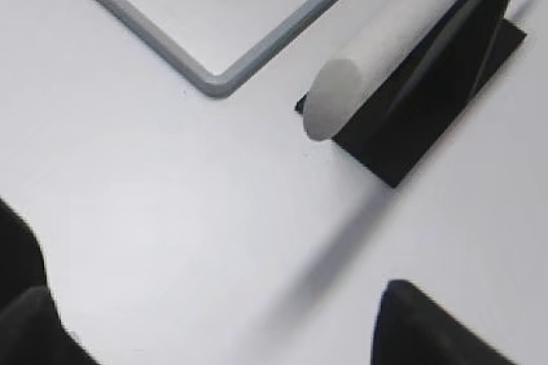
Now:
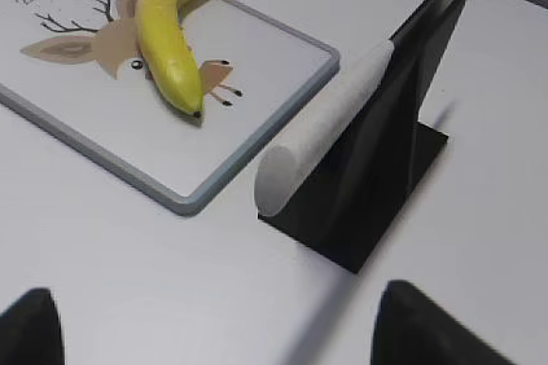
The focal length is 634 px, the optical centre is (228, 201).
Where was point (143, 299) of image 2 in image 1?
[157, 189]
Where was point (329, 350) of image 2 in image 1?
[351, 269]
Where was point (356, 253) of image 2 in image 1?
[398, 162]
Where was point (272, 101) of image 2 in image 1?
out of view
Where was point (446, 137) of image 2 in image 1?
[524, 35]
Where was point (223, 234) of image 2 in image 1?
[253, 125]
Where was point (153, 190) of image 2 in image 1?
[180, 63]
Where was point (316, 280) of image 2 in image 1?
[349, 192]
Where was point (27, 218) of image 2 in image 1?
[36, 77]
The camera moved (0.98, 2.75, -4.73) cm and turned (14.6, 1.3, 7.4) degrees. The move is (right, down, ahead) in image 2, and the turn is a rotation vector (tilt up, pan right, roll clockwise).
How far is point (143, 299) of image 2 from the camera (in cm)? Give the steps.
In image 1: (157, 189)
Lens distortion: small
Corrected for the turn = (157, 189) rotated by (-14.6, -1.3, -7.4) degrees = (150, 364)
Parallax in y = 364 - 299 = 65 px
Pixels from centre = 364 - 201 = 163 px
Depth = (focal length * move down - pixels from centre * move ahead) / parallax = (634 * 2.75 - 163 * (-4.73)) / 65 = (1743.5 - (-770.99)) / 65 = 2514.49 / 65 = 38.7 cm
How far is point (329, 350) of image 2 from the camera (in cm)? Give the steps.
In image 1: (351, 269)
Lens distortion: small
Corrected for the turn = (351, 269) rotated by (-14.6, -1.3, -7.4) degrees = (362, 423)
Parallax in y = 423 - 350 = 73 px
Pixels from centre = 423 - 201 = 222 px
Depth = (focal length * move down - pixels from centre * move ahead) / parallax = (634 * 2.75 - 222 * (-4.73)) / 73 = (1743.5 - (-1050.06)) / 73 = 2793.56 / 73 = 38.3 cm
